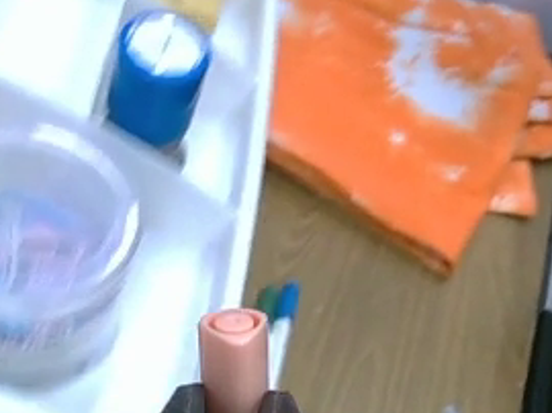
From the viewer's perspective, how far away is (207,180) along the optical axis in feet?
0.955

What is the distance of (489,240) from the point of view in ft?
2.033

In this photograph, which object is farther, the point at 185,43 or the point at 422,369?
the point at 422,369

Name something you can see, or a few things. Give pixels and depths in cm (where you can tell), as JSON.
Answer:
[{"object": "salmon-pink cap", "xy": [232, 369], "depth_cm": 13.7}, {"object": "clear jar", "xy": [27, 236]}]

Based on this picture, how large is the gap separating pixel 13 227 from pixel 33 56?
10.6cm

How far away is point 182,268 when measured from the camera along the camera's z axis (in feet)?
0.876

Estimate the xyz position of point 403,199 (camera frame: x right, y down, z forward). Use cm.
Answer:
(9.2, -0.4, 58.6)

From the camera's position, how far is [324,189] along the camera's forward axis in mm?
572

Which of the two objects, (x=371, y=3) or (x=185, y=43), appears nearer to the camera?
(x=185, y=43)

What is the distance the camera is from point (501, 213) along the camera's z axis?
639 mm

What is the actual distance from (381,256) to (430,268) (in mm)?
39

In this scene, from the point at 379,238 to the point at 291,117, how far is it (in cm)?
10.7

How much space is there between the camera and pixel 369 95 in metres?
0.629

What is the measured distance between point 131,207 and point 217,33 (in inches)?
5.29

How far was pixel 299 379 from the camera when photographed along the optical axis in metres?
0.495

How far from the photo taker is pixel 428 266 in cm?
58.3

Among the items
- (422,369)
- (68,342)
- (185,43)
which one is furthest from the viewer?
(422,369)

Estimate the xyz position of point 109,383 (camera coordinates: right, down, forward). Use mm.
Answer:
(-51, 54, 238)
